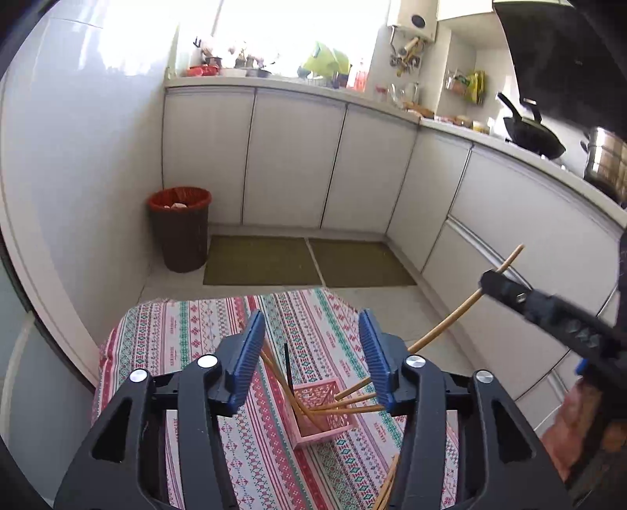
How far is the red liner @ (189, 195) to point (392, 244)? -> 109.3 centimeters
How far is the patterned tablecloth @ (188, 334) to the pink basket @ (319, 416)? -> 28.5 centimeters
How far is point (470, 415) to point (453, 87)? -> 167.5 centimeters
How far is point (355, 259) to point (288, 195)? -> 46.4 centimeters
How far is point (415, 285) to point (452, 176)? -> 56.4 centimeters
Say which is more distant from the camera: the red liner @ (189, 195) or point (415, 285). -> Point (415, 285)
Find out if the patterned tablecloth @ (188, 334) is farther than 70 centimeters from the camera -> No
